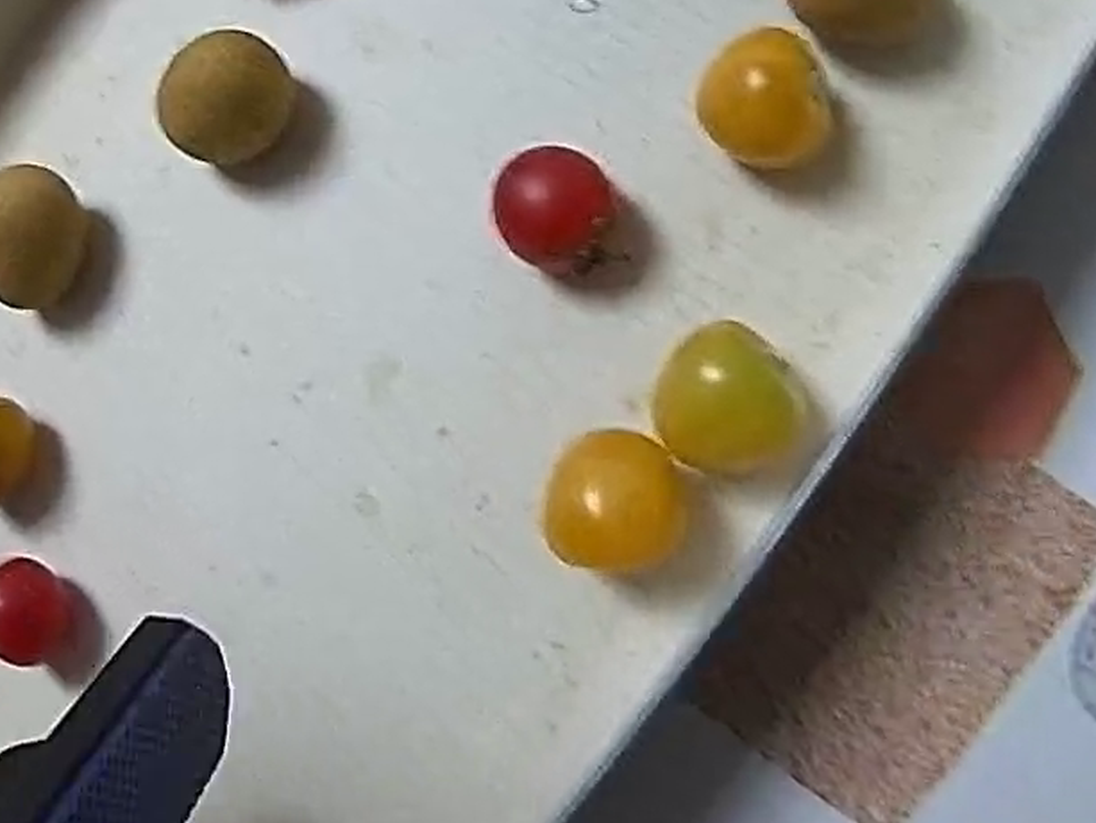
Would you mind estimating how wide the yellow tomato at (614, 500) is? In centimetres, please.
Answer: I'd say 2.2 centimetres.
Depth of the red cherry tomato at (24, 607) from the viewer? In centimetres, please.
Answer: I'd estimate 17.0 centimetres.
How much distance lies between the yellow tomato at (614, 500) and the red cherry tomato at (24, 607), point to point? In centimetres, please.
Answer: Best guess: 11.4 centimetres.
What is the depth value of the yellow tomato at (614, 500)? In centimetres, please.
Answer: Estimated at 15.7 centimetres.
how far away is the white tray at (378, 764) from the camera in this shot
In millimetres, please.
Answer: It's roughly 171 millimetres from the lens.
